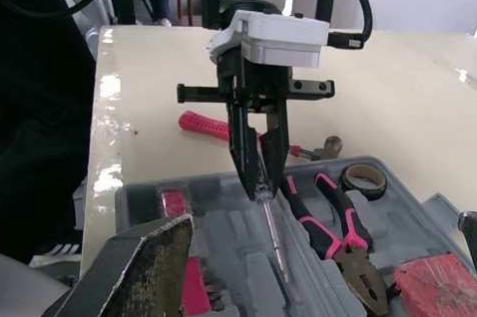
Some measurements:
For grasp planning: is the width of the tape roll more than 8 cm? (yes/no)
No.

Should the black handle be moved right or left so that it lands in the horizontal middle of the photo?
Left.

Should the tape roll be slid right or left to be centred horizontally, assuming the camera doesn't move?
Left.

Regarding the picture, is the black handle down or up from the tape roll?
Down.

